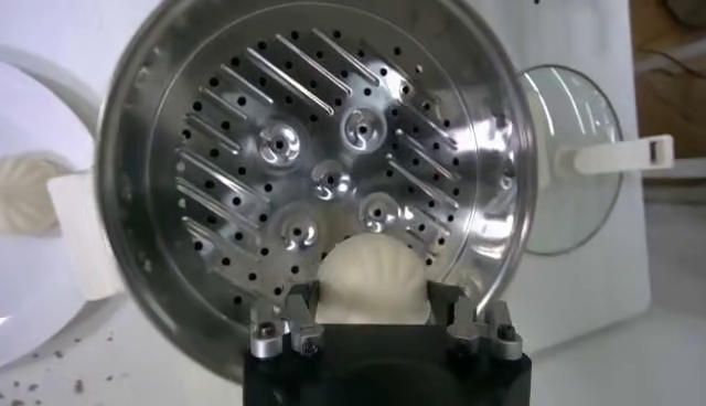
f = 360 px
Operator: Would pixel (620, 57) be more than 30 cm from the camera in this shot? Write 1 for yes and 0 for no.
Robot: 1
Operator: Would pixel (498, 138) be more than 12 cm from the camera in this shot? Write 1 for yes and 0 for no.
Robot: 1
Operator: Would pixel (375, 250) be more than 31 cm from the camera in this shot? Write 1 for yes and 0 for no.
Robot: 0
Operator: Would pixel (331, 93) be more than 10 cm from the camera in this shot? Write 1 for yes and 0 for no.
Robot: 1
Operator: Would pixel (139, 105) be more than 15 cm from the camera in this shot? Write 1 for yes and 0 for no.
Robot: 1
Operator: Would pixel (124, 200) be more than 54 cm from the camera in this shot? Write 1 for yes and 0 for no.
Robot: 0
